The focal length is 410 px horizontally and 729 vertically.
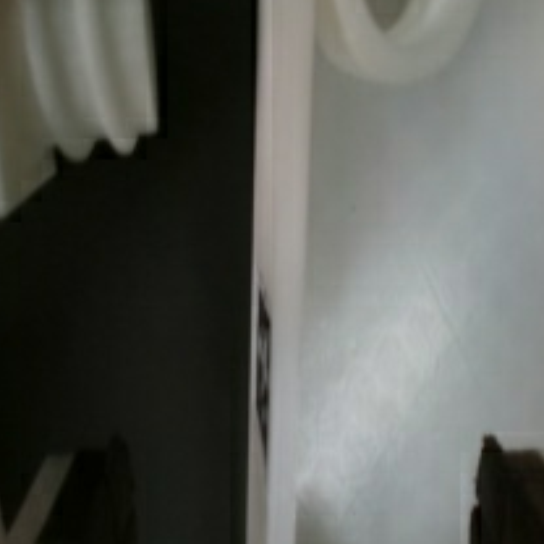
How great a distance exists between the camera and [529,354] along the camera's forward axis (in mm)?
134

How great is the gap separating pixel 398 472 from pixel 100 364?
91 millimetres

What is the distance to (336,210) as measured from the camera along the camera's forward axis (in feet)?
0.381

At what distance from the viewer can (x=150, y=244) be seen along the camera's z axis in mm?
109

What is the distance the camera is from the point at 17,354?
0.107 metres

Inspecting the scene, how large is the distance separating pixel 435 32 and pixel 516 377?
0.078 meters

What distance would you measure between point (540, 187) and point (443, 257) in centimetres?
3.3

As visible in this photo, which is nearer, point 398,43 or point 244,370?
point 398,43

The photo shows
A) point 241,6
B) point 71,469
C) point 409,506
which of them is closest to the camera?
point 71,469

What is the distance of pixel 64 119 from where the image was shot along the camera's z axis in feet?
0.261

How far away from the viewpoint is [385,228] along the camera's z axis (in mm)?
119

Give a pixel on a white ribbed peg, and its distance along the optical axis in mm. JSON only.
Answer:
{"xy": [85, 77], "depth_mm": 79}

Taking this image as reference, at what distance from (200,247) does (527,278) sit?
102 millimetres

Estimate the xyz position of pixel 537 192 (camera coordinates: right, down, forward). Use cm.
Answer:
(8.2, -1.4, 12.7)

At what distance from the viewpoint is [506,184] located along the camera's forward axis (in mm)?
124

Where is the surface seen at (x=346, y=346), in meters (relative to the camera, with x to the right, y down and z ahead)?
(0.022, 0.012, 0.122)

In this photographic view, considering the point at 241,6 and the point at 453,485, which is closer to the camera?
the point at 241,6

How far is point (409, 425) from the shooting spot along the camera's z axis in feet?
0.425
